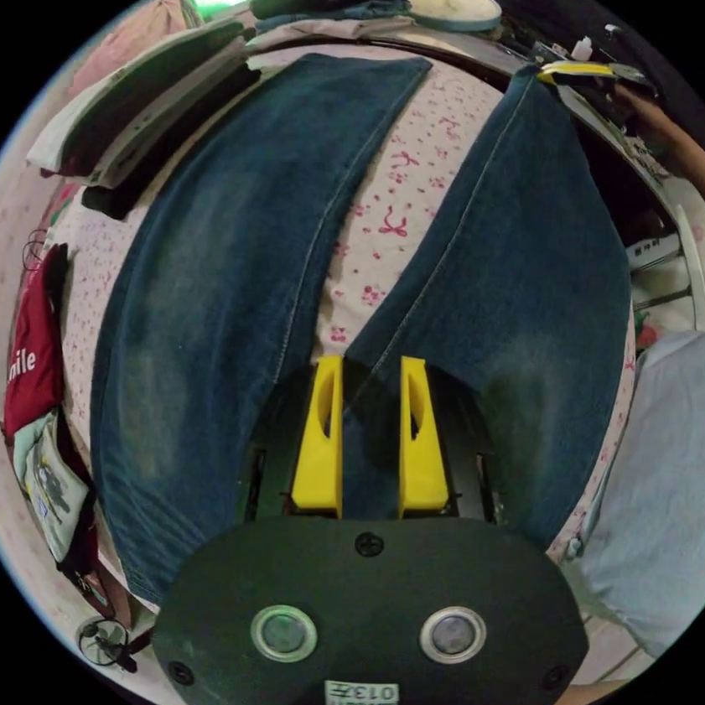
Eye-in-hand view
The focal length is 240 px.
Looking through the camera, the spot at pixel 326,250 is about 17.3 cm away.
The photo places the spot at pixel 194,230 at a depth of 18.3 cm.
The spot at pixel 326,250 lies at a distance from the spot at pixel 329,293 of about 3.5 cm.
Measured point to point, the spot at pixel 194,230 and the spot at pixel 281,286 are 12.2 cm apart.
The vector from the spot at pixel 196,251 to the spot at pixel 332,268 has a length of 13.0 cm.
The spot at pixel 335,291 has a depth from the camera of 17.4 cm.
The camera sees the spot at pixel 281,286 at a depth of 16.9 cm.
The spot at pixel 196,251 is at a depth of 18.0 cm.
